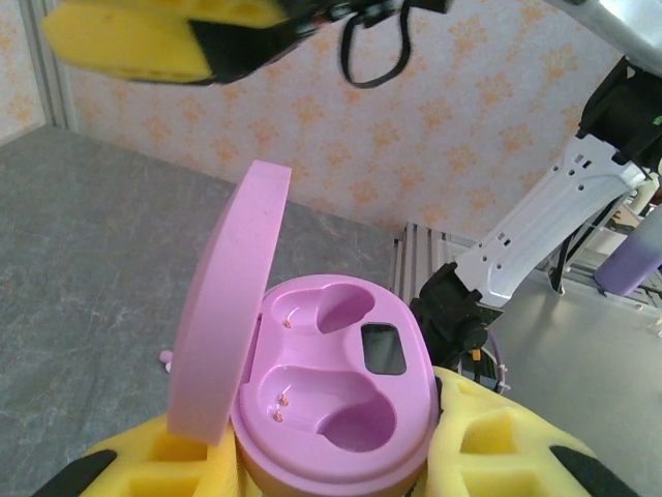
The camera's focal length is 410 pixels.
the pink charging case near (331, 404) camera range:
78 millimeters
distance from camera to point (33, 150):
704 millimeters
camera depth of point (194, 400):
60 millimeters
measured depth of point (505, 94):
642 millimeters
